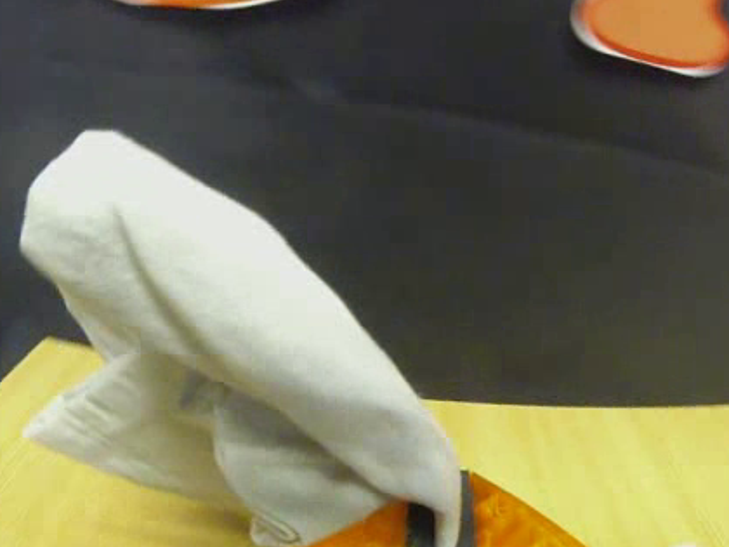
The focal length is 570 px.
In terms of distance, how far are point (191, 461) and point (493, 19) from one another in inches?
12.22

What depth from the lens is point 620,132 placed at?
1.092 ft

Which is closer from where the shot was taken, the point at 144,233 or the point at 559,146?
the point at 144,233

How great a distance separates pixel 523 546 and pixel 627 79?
0.330m

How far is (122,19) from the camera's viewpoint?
0.312 meters

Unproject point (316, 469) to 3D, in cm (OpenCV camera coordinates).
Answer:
(-1.3, 5.4, 12.6)

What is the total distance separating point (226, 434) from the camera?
0.130 meters

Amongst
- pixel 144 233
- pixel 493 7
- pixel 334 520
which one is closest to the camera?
pixel 144 233

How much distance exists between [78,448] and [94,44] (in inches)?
12.25

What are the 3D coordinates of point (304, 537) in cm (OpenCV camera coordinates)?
(-1.8, 7.8, 13.0)

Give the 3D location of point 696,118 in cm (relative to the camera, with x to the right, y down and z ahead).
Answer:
(22.7, -12.0, 31.9)

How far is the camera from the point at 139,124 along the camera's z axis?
347 millimetres

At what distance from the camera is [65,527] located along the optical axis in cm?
33.3

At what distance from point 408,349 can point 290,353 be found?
0.339m

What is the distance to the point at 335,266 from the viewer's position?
0.395m

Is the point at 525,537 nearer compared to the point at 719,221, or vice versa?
the point at 525,537

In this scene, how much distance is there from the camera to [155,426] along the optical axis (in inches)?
5.61

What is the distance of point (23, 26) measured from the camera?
1.027ft

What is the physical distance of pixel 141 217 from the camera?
9.7 centimetres

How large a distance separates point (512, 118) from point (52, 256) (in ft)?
0.992

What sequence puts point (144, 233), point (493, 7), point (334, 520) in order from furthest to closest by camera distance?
point (493, 7) → point (334, 520) → point (144, 233)

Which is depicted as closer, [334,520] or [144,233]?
[144,233]

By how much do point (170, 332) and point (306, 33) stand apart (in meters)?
0.274
